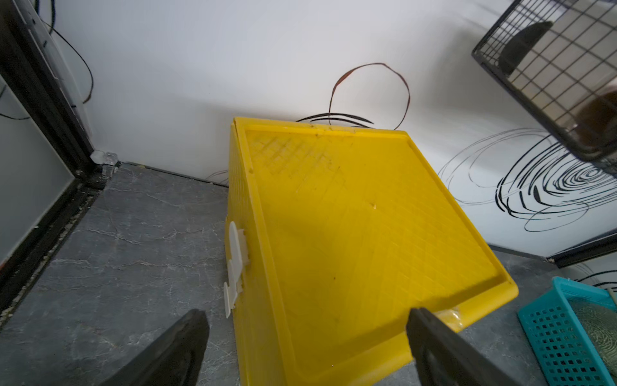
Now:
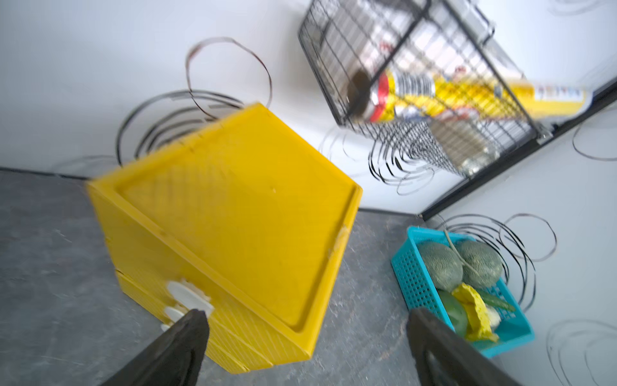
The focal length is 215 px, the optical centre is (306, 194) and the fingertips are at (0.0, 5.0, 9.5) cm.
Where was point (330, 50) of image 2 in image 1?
[549, 65]
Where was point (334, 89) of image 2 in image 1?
[562, 113]
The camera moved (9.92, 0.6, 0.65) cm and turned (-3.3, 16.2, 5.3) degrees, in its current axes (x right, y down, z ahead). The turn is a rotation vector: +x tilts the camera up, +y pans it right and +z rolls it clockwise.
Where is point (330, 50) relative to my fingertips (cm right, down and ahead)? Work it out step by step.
Same point in image 1: (549, 65)
Lens distortion: small
Corrected for the turn = (549, 65) rotated by (3.3, -16.2, -5.3) degrees = (437, 62)
Shift in x = 437 - 330 = 107 px
Pixels from centre = 437 - 306 = 131 px
Depth = (focal length * move right - pixels from centre * move ahead) / shift = (215 * 9.92 - 131 * 0.65) / 107 = (2132.8 - 85.15) / 107 = 2047.65 / 107 = 19.1 cm
Right of the camera: about 2.1 cm
Down from the camera: about -12.0 cm
Offset = (right, down, depth) - fingertips = (2.1, -12.0, 19.1) - (0.0, 5.0, 9.5) = (2.1, -17.0, 9.6) cm
If I closed now, would that point be between the fingertips? no
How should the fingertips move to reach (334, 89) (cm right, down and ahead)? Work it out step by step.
Same point in image 1: (562, 113)
Lens distortion: small
Corrected for the turn = (562, 113) rotated by (3.3, -16.2, -5.3) degrees = (447, 103)
Shift in x = 447 - 334 = 113 px
Pixels from centre = 447 - 306 = 141 px
Depth = (focal length * move right - pixels from centre * move ahead) / shift = (215 * 9.92 - 141 * 0.65) / 113 = (2132.8 - 91.65) / 113 = 2041.15 / 113 = 18.1 cm
Right of the camera: about 2.4 cm
Down from the camera: about -8.3 cm
Offset = (right, down, depth) - fingertips = (2.4, -8.3, 18.1) - (0.0, 5.0, 9.5) = (2.4, -13.3, 8.6) cm
If I closed now, would that point be between the fingertips? no
